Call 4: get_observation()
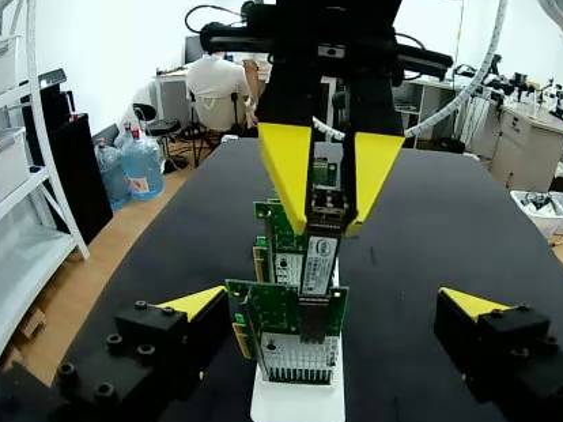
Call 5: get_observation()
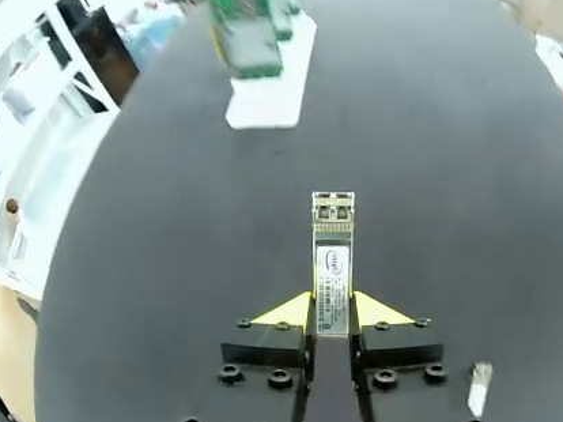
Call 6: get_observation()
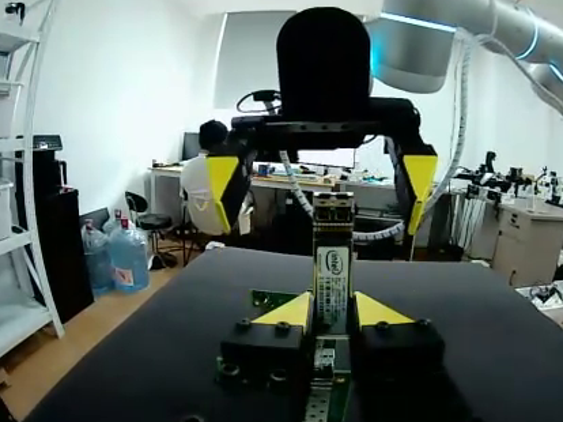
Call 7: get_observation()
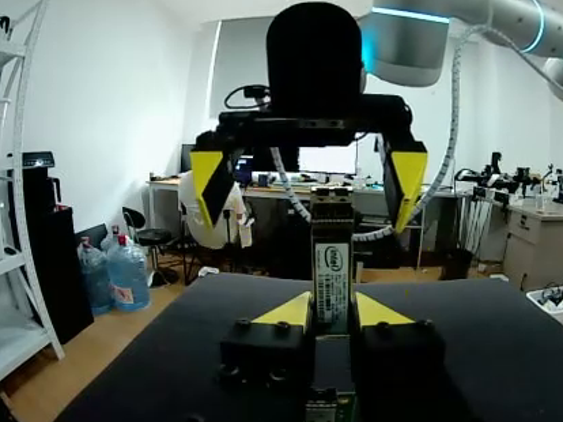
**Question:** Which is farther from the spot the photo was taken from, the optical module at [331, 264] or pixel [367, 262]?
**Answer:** pixel [367, 262]

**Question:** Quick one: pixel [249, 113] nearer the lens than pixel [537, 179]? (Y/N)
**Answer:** Y

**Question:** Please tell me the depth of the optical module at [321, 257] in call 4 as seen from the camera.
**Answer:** 12.0 cm

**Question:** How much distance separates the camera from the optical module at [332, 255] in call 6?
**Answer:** 10.5 cm

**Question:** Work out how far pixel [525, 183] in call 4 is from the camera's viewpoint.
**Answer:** 145.9 cm

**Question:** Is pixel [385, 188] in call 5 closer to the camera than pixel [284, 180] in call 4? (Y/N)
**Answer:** N

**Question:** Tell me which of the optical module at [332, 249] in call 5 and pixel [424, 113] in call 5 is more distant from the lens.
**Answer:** pixel [424, 113] in call 5

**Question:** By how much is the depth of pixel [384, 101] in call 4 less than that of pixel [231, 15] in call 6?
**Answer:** 270.6 cm

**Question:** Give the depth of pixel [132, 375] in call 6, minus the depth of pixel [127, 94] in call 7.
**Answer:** -189.5 cm

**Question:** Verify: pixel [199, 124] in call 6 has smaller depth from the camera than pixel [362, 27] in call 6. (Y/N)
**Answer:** N

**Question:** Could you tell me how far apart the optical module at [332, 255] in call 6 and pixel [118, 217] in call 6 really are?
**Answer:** 216.0 cm

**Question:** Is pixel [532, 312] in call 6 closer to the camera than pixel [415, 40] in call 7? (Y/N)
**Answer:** N

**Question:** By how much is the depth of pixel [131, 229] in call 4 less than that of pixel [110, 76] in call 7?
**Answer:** 26.2 cm

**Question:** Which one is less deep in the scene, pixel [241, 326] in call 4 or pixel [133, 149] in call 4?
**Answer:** pixel [241, 326] in call 4

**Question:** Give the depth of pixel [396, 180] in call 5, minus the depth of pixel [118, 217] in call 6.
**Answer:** -163.9 cm

